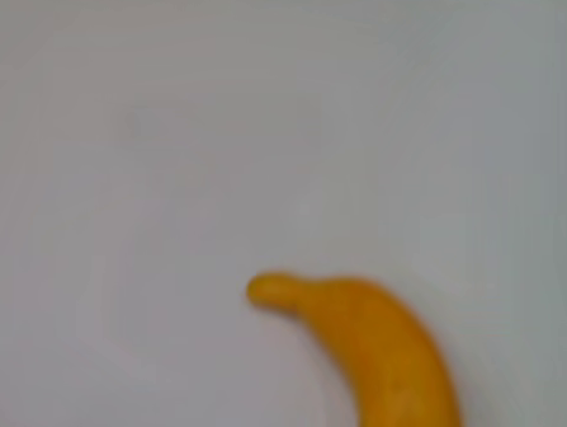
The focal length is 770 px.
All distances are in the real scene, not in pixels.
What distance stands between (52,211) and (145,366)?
0.103 meters

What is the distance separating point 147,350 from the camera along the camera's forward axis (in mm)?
337

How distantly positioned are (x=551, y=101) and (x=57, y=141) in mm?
260

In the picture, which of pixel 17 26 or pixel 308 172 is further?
pixel 17 26

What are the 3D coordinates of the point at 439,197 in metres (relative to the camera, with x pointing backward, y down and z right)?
(-0.369, -0.008, 0.075)

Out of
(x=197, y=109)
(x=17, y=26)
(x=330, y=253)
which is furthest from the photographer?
(x=17, y=26)

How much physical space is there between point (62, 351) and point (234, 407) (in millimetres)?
83

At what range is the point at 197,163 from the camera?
0.397 meters

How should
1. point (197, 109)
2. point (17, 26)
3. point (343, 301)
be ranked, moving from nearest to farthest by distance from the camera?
1. point (343, 301)
2. point (197, 109)
3. point (17, 26)

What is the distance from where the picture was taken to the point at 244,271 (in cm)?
35.6

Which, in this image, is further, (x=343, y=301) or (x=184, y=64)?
(x=184, y=64)

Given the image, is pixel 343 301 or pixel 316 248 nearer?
pixel 343 301

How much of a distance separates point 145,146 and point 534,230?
201 mm

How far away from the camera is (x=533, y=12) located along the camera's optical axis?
43.6 centimetres

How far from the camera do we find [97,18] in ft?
1.532

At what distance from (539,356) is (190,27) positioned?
0.271 meters

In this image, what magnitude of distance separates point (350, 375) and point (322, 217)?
0.090 metres

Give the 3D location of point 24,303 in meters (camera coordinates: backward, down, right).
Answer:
(-0.358, 0.041, -0.119)

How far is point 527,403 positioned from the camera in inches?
11.98

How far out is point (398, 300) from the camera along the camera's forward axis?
13.23 inches

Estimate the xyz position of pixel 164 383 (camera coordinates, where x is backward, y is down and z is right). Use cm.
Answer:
(-32.7, 7.2, -5.1)

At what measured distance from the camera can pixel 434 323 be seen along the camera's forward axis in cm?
33.0

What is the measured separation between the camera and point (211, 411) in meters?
0.317
